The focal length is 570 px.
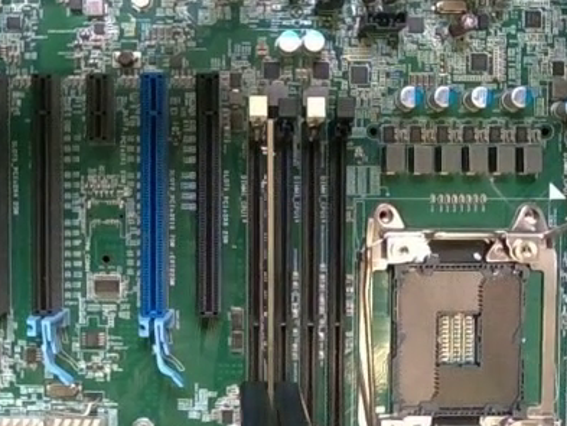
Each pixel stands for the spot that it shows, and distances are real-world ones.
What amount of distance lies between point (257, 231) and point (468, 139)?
0.292 ft

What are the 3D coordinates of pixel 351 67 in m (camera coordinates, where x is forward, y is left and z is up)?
(0.220, -0.026, 0.056)

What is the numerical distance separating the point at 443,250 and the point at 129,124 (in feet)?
0.430

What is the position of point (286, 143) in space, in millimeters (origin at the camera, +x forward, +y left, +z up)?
(218, -1, 27)

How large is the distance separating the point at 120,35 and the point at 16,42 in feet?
0.133

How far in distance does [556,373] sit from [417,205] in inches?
3.37

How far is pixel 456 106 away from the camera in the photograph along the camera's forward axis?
225 millimetres

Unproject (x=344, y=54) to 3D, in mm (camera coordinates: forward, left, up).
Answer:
(220, -23, 62)

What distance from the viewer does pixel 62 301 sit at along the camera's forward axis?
0.215m

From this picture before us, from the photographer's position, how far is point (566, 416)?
0.237 m

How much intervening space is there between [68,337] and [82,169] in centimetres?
6.6

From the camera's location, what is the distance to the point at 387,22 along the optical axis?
0.701 feet

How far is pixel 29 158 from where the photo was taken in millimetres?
211

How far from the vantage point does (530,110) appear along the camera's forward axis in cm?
22.8

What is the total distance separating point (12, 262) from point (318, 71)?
140mm

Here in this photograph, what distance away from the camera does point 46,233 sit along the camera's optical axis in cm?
21.1

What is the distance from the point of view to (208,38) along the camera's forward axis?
215 mm

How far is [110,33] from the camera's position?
0.693 ft
